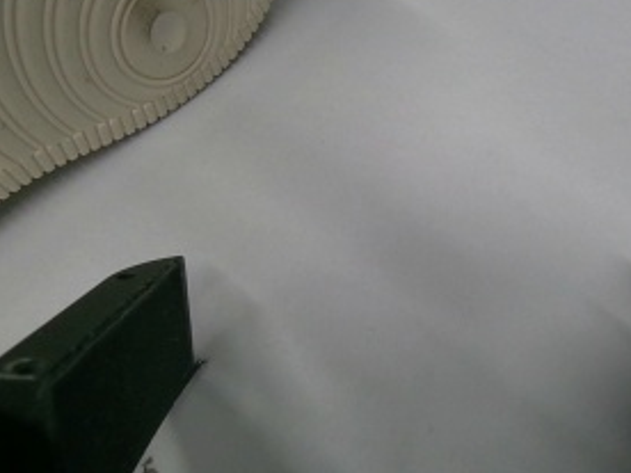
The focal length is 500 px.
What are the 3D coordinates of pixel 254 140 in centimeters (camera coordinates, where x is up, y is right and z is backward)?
(2.4, -1.5, -12.7)

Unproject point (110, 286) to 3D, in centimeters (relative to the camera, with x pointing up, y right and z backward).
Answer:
(-0.7, -2.9, -7.4)

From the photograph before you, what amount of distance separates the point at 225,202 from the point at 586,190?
0.279ft

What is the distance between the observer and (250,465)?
0.309 ft

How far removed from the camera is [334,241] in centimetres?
11.3

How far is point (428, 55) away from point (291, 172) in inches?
2.02

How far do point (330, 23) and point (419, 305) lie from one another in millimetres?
87

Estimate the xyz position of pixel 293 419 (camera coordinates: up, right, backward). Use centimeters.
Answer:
(-3.5, -0.4, -9.6)

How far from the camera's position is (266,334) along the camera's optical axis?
0.105m

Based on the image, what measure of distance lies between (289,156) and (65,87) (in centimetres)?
4.8

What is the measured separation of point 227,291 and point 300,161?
1.43 inches

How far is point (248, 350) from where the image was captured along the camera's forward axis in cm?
10.4

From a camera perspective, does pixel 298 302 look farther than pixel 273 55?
No

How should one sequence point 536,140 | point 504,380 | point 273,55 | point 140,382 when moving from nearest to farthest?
point 140,382, point 504,380, point 536,140, point 273,55

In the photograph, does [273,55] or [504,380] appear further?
[273,55]

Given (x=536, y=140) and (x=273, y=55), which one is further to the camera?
(x=273, y=55)

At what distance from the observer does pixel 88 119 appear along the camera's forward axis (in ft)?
0.366

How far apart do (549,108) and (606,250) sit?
0.133ft

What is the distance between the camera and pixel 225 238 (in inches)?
4.56

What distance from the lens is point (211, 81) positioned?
0.447ft

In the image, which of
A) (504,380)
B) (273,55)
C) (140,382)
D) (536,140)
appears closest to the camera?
(140,382)

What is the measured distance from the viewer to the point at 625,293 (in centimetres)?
9.9

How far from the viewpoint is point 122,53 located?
108 mm
